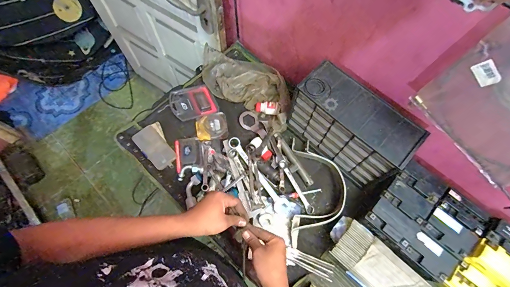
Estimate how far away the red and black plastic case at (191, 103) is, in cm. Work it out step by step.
Edges: (170, 109), (214, 97)
Physical size across the view ≈ 14.3 cm
Size in pixels = √((214 - 170)² + (109 - 97)²) = 46 px
Focal length ≈ 260 px
Distance from the camera = focal length · physical size / size in pixels = 260 · 14.3 / 46 = 80.8 cm
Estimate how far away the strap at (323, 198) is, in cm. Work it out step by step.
Edges: (300, 150), (296, 248)
Physical size across the view ≈ 27.0 cm
Size in pixels = √((300 - 296)² + (248 - 150)²) = 98 px
Distance from the camera = focal length · physical size / size in pixels = 260 · 27.0 / 98 = 71.6 cm
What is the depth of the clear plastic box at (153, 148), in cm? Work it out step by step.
Edges: (143, 128), (164, 168)
Physical size across the view ≈ 13.3 cm
Size in pixels = √((164 - 143)² + (168 - 128)²) = 45 px
Distance from the camera = focal length · physical size / size in pixels = 260 · 13.3 / 45 = 76.8 cm
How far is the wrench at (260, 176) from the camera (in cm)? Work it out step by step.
Edges: (232, 137), (286, 204)
Physical size across the view ≈ 24.3 cm
Size in pixels = √((286 - 232)² + (204 - 137)²) = 86 px
Distance from the camera = focal length · physical size / size in pixels = 260 · 24.3 / 86 = 73.5 cm
